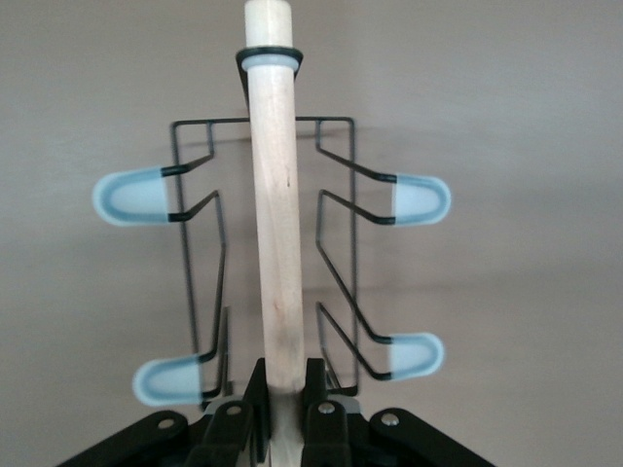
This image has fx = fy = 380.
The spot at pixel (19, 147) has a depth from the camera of 0.343 m.
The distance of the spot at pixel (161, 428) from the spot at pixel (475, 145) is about 0.320 m.
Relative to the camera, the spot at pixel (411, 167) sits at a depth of 0.334 m.
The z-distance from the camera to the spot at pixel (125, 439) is 0.103 m.
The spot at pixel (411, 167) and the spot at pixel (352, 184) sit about 0.054 m from each other.
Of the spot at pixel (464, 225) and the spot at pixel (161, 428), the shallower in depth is the spot at pixel (161, 428).
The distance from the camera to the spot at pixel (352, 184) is 0.337 m.
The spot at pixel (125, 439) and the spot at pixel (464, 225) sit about 0.310 m from each other.
